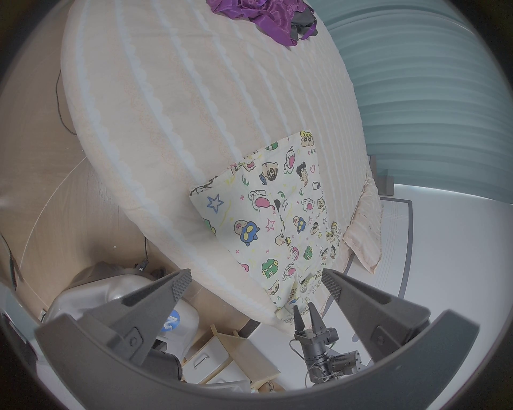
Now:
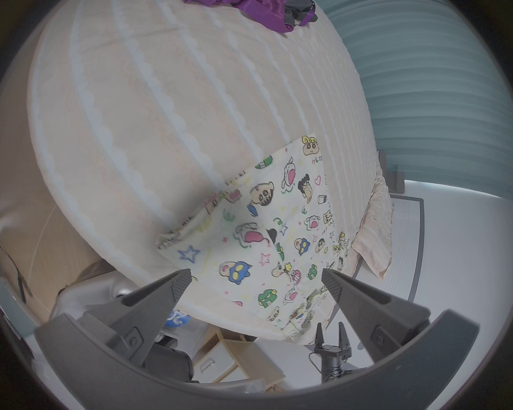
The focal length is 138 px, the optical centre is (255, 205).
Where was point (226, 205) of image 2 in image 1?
[244, 171]
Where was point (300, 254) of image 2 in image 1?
[298, 231]
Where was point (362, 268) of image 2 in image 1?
[354, 263]
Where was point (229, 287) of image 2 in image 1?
[240, 246]
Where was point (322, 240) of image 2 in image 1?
[316, 224]
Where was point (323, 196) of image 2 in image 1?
[317, 183]
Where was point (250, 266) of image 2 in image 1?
[258, 229]
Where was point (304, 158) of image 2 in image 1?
[301, 148]
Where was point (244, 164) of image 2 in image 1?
[257, 145]
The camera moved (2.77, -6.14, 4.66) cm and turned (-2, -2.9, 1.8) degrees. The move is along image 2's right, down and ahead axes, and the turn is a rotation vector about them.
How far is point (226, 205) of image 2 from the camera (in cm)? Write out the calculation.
Same point in image 1: (244, 171)
Lens distortion: small
Corrected for the turn = (244, 171) rotated by (2, 2.9, -1.8) degrees = (250, 166)
Parallax in y = 166 - 205 = -39 px
Pixels from centre = 166 - 205 = -39 px
Depth = (focal length * move down - pixels from centre * move ahead) / parallax = (138 * (-6.14) - (-39) * 4.66) / (-39) = (-847.32 - (-181.74)) / (-39) = -665.58 / (-39) = 17.1 cm
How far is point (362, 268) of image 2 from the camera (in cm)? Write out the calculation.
Same point in image 1: (354, 263)
Lens distortion: too large to triangulate
Depth ≈ 75.7 cm
